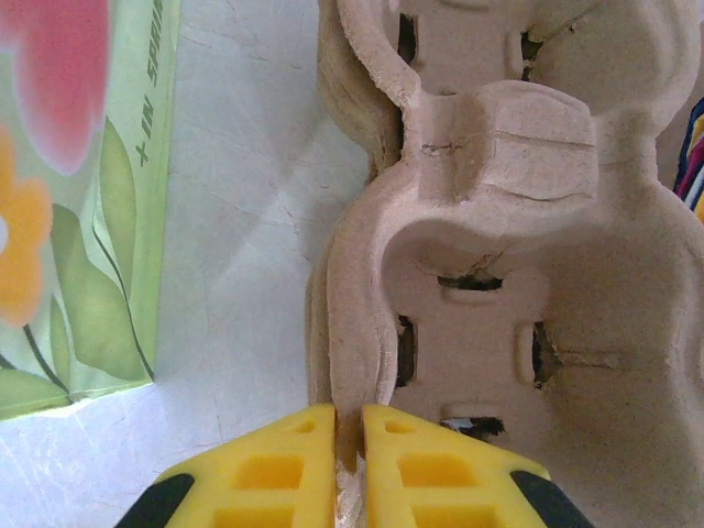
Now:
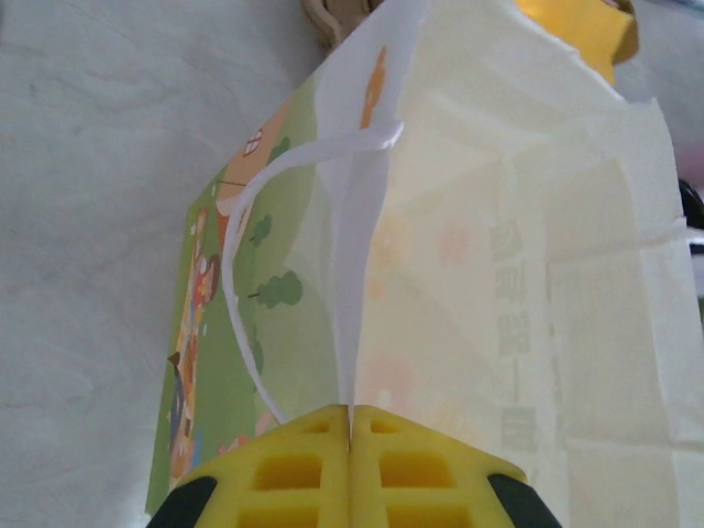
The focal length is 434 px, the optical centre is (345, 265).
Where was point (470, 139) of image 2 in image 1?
out of view
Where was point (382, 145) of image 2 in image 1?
moved
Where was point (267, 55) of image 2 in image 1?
[251, 160]
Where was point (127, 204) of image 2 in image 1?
out of view
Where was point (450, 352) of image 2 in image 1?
out of view
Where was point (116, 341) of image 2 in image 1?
out of view
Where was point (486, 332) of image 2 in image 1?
out of view
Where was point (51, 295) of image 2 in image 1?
out of view
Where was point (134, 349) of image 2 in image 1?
out of view
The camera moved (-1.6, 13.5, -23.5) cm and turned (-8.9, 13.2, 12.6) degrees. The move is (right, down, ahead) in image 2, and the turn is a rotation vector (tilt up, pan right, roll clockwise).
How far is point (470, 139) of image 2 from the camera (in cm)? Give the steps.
Match in image 1: out of view, so can't triangulate
Depth by eye ≈ 17.9 cm
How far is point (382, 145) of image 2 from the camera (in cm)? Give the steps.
Match in image 1: it moved, so can't triangulate
Depth by eye ≈ 7.2 cm
